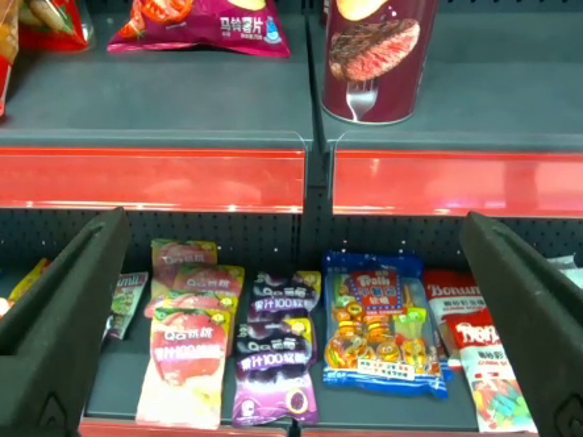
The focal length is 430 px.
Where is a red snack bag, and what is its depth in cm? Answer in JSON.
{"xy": [234, 25], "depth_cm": 37.3}
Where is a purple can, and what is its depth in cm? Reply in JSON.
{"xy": [378, 28], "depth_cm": 24.7}
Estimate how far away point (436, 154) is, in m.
0.259
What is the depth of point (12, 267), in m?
0.760
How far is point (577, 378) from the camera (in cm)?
7.8
